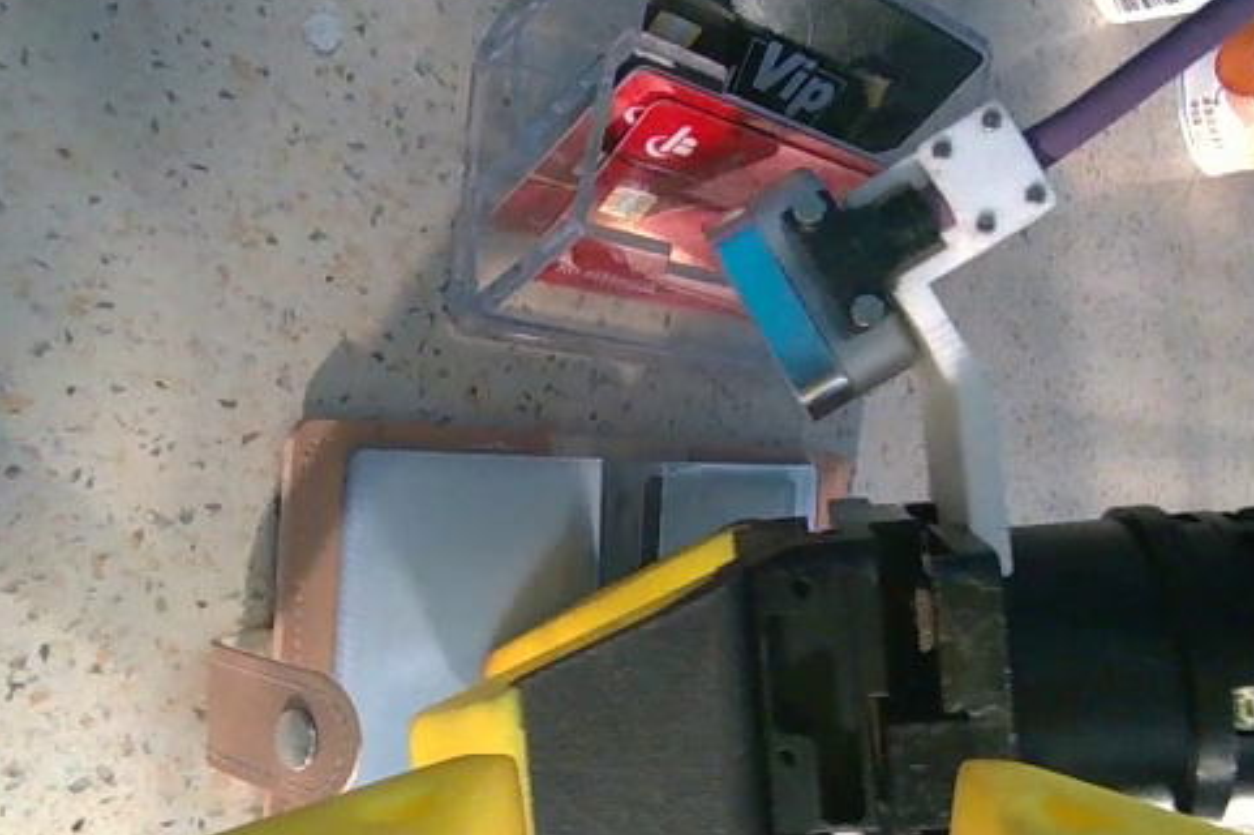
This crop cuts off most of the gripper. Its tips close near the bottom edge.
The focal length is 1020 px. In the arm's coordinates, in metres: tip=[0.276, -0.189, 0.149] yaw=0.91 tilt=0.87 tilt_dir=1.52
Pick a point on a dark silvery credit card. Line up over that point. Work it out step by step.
Dark silvery credit card: pixel (812, 43)
Going straight down, the gripper lands at: (238, 607)
Gap right in the image ≈ 0.102 m
Gap up in the image ≈ 0.118 m
Image right, in the arm's axes = (cos(yaw), sin(yaw)) = (cos(0.91), sin(0.91)) = (0.614, 0.790)
Image up, in the arm's axes = (-sin(yaw), cos(yaw)) = (-0.790, 0.614)
Move = gap right × image right + gap up × image up = 0.102 × (0.614, 0.790) + 0.118 × (-0.790, 0.614) = (-0.031, 0.153) m
Target = tip + move = (0.276, -0.189) + (-0.031, 0.153) = (0.245, -0.036) m
Length of the move = √((-0.031)² + 0.153²) = 0.156 m
Lined up before moving (within 0.02 m)? 0.156 ≥ 0.02, so no
